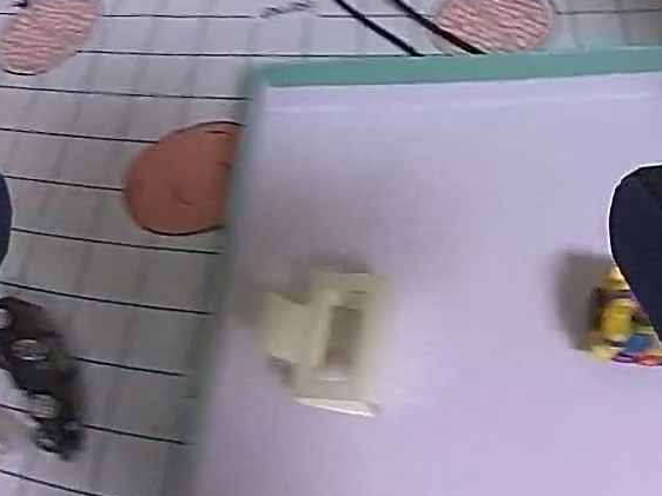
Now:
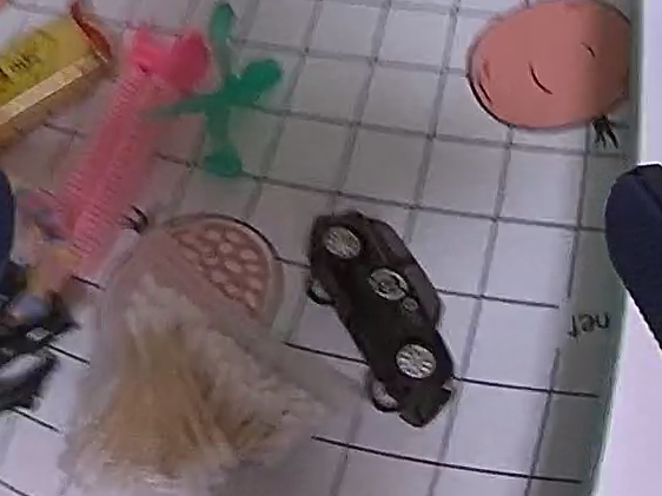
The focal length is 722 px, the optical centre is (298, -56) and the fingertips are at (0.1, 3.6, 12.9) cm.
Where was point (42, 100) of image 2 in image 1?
out of view
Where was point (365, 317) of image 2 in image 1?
[20, 375]
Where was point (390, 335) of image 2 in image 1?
[34, 388]
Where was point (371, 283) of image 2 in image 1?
[16, 348]
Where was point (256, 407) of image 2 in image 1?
out of view
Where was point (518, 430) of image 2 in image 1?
[150, 471]
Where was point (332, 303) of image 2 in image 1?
[6, 366]
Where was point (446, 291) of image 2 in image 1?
[92, 360]
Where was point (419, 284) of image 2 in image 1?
[57, 351]
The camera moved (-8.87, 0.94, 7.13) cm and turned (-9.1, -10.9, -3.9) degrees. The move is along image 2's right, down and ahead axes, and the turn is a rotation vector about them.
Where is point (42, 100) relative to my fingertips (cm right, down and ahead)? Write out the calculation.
Match in image 1: out of view, so can't triangulate
Depth by eye ≈ 27.0 cm
Right of the camera ≈ -10.2 cm
Down from the camera ≈ 6.2 cm
Offset = (right, down, depth) - fingertips = (-10.2, 6.2, 27.0) - (0.1, 3.6, 12.9) = (-10.3, 2.6, 14.1) cm
Between the fingers? no
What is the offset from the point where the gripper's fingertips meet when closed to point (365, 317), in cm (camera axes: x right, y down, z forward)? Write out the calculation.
Match in image 1: (20, 375)
Lens distortion: too large to triangulate
Depth by eye ≈ 19.0 cm
Right of the camera ≈ 2.0 cm
Down from the camera ≈ 10.9 cm
Offset = (right, down, depth) - fingertips = (2.0, 10.9, 19.0) - (0.1, 3.6, 12.9) = (1.9, 7.3, 6.1) cm
Between the fingers? no
